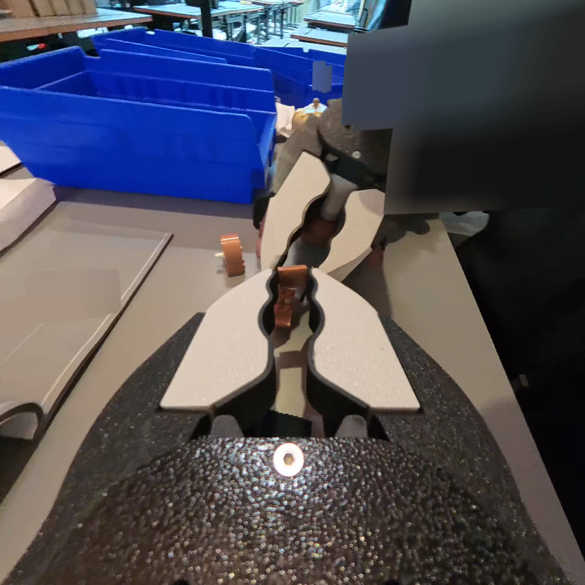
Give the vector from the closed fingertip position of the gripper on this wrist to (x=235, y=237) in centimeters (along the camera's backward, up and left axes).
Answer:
(-8.6, 4.1, 5.2)

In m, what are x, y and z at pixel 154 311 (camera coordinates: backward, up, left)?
(-0.208, -0.016, 0.117)

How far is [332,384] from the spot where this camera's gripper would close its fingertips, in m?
0.085

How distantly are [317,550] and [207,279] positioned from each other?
221 mm

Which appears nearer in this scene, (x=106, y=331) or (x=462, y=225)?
(x=106, y=331)

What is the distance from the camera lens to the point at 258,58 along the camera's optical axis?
68.7 cm

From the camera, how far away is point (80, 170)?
0.948ft

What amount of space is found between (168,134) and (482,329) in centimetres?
35.9

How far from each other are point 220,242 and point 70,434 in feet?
0.635

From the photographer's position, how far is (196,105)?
39.4cm

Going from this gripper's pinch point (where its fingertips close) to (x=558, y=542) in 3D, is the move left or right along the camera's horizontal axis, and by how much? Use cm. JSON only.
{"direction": "right", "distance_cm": 14.9}

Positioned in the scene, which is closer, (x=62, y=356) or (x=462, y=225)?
(x=62, y=356)

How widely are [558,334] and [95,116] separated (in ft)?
1.425

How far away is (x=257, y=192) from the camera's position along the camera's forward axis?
331 millimetres

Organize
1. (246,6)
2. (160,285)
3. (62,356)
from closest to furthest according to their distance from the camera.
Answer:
1. (62,356)
2. (160,285)
3. (246,6)

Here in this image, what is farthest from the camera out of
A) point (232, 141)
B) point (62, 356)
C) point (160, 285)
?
point (232, 141)

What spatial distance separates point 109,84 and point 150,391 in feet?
1.723

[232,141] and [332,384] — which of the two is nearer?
[332,384]

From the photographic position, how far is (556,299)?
0.181 meters

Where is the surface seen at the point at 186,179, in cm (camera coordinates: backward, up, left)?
(-29.3, 13.4, 12.6)

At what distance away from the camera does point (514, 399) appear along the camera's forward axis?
186 millimetres

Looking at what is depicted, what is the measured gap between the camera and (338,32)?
306.8 centimetres

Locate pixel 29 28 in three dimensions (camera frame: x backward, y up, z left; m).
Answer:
(-1.342, 1.446, 1.439)

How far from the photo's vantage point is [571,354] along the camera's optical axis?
0.541 ft

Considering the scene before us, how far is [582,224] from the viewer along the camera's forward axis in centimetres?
17.7

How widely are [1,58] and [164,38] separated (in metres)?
1.463

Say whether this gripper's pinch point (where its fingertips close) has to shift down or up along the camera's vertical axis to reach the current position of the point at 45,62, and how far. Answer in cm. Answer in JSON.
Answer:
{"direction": "up", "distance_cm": 27.7}
